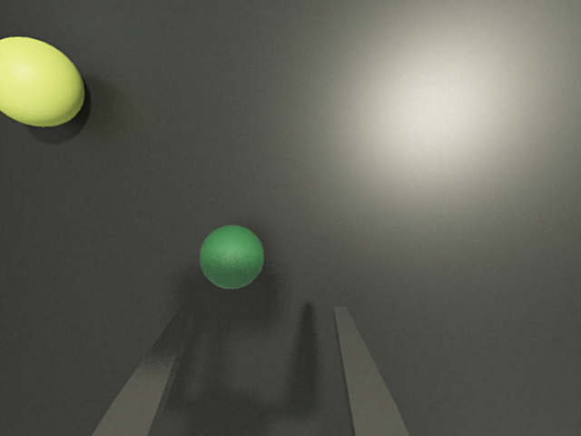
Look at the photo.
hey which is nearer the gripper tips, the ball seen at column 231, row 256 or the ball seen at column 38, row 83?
the ball seen at column 231, row 256
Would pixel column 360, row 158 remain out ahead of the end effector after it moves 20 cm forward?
no
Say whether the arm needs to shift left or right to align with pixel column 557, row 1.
right
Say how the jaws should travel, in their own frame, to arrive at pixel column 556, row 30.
right: 17.6 cm / up: 12.1 cm / forward: 10.9 cm
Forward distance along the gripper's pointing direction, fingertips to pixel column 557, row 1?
11.7 cm
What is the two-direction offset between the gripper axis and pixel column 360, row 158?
right: 6.2 cm / up: 4.5 cm
